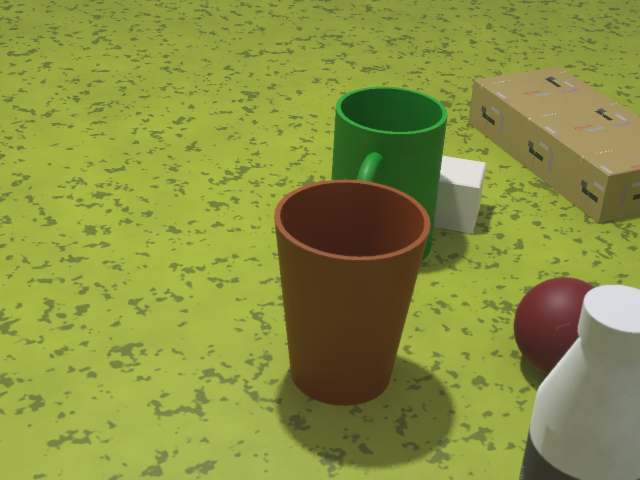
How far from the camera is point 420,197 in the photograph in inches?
26.29

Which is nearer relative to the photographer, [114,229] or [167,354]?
[167,354]

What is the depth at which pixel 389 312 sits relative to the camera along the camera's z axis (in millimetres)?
539

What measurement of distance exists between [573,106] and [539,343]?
0.310m

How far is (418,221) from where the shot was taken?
1.819ft

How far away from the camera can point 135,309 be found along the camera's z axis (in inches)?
25.15

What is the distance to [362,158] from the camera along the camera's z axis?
0.651 metres

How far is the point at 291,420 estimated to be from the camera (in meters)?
0.561

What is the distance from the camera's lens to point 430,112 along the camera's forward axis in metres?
0.687

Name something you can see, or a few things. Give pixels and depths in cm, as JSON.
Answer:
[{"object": "cup", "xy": [347, 292], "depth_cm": 52.2}]

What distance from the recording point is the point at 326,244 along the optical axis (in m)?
0.588

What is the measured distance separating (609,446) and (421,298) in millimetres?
280

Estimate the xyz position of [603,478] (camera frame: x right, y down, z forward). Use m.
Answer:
(0.107, 0.090, 0.398)

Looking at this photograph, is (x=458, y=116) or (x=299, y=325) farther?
(x=458, y=116)

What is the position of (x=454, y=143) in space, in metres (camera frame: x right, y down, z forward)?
(0.109, -0.078, 0.852)

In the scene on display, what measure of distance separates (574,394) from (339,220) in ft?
0.718

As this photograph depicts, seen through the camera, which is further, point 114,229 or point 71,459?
point 114,229

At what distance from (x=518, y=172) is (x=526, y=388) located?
26.3 centimetres
